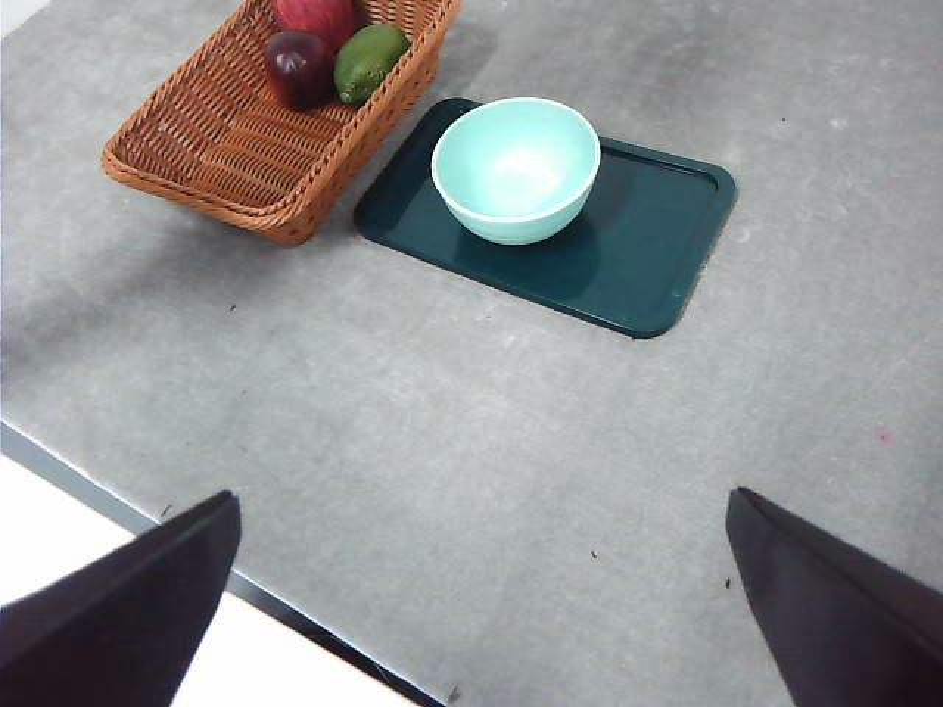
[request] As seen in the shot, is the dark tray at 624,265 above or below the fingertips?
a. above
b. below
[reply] a
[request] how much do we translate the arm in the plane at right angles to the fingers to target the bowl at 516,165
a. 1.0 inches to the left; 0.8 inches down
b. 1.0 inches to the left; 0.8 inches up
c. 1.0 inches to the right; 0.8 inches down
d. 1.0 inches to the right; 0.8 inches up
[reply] d
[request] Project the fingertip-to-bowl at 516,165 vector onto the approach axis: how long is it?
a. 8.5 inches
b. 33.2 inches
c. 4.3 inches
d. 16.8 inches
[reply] d
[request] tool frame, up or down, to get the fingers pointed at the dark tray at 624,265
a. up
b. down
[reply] b
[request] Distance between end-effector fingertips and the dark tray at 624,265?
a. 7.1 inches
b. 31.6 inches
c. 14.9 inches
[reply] c
